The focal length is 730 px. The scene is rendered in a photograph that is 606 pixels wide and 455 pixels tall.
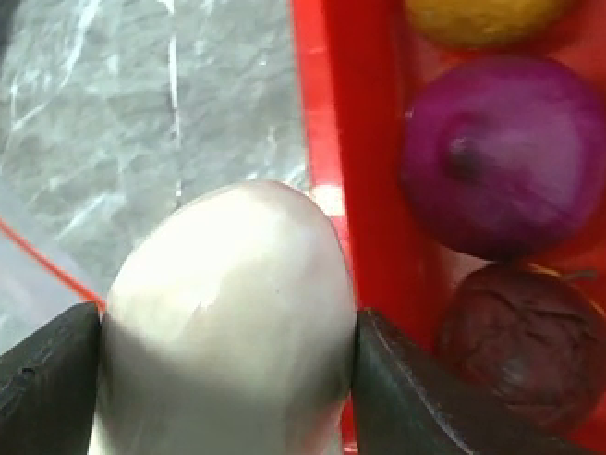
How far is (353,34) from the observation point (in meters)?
0.289

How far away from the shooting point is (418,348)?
0.117 metres

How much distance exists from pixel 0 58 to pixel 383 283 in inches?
11.06

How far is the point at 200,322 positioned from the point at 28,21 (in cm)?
34.5

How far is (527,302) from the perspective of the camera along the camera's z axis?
25.3 cm

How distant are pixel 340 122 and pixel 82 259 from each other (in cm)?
19.7

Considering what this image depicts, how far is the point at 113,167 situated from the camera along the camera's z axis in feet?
1.280

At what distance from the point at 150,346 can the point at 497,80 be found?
17.8 cm

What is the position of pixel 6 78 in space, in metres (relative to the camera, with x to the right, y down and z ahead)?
(-0.176, -0.088, 0.419)

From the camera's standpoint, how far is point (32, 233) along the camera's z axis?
408 millimetres

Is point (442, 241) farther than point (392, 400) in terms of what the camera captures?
Yes

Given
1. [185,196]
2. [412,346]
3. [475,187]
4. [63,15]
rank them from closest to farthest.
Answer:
[412,346]
[475,187]
[185,196]
[63,15]

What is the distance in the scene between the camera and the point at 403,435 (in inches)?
3.87

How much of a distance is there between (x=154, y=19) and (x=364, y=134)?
161 mm

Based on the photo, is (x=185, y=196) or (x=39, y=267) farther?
(x=39, y=267)

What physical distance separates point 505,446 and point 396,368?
3.0 cm

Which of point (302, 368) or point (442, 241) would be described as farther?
point (442, 241)

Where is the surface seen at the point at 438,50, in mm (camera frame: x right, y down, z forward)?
(59, -77, 324)

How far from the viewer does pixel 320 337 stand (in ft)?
0.450

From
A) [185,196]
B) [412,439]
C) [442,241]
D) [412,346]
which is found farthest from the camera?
[185,196]

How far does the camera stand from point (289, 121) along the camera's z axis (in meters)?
0.355

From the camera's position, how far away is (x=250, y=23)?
14.33 inches

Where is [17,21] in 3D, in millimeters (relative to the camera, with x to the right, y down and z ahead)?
(-168, -122, 417)
